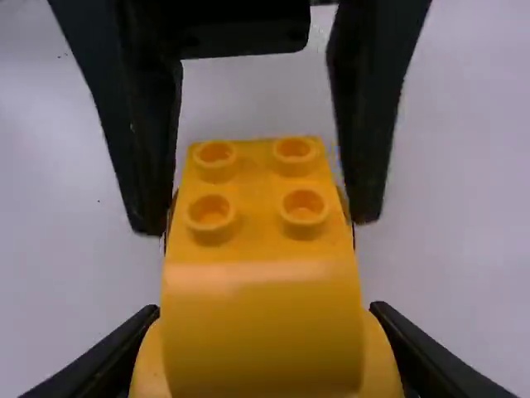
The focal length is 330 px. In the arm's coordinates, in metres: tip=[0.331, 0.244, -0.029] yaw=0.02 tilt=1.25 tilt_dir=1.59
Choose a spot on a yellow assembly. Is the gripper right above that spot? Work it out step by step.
Yellow assembly: pixel (263, 317)
Where the gripper would land: (268, 322)
Gap right in the image ≈ -0.001 m
Gap up in the image ≈ -0.018 m
Image right, in the arm's axes = (cos(yaw), sin(yaw)) = (cos(0.02), sin(0.02)) = (1.000, 0.020)
Image up, in the arm's axes = (-sin(yaw), cos(yaw)) = (-0.020, 1.000)
Move = gap right · image right + gap up · image up = -0.001 · (1.000, 0.020) + (-0.018) · (-0.020, 1.000) = (-0.001, -0.018) m
Goal = tip + move = (0.331, 0.244) + (-0.001, -0.018) = (0.330, 0.226) m
Distance to move = √((-0.001)² + (-0.018)²) = 0.018 m
Lined up (within 0.02 m)? 0.018 < 0.02, so yes
